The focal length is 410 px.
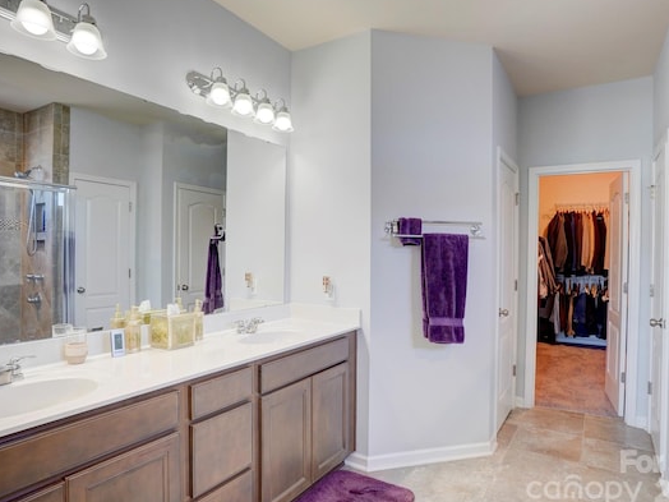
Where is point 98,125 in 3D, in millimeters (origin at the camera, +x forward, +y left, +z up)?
(1884, 1066, 566)

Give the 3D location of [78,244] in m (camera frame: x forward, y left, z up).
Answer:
(1.79, 1.10, 0.03)

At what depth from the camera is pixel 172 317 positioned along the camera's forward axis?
6.34ft

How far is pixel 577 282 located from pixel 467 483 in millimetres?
4351

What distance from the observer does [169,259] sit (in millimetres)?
2178

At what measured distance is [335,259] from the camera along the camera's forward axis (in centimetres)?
268

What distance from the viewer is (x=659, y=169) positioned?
2728 millimetres

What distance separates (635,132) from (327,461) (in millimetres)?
3370

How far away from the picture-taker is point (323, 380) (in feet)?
7.56

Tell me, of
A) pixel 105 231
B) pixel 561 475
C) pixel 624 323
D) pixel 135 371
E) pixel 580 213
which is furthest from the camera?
pixel 580 213

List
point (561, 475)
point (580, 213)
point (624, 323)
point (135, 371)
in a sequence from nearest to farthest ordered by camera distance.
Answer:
point (135, 371), point (561, 475), point (624, 323), point (580, 213)

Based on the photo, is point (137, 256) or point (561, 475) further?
point (561, 475)

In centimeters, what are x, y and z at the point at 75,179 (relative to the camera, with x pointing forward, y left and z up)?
(180, 111, 31)

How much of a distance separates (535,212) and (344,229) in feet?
6.40

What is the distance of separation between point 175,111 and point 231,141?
0.41 metres

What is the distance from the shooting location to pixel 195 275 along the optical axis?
232cm

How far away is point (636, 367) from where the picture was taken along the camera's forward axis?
316 centimetres

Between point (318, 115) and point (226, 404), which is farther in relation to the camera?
point (318, 115)

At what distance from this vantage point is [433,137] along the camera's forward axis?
2664 millimetres

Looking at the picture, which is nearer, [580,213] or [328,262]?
[328,262]

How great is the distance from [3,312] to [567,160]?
153 inches

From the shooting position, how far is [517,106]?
3631 mm

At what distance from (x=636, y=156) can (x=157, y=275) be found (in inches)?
141
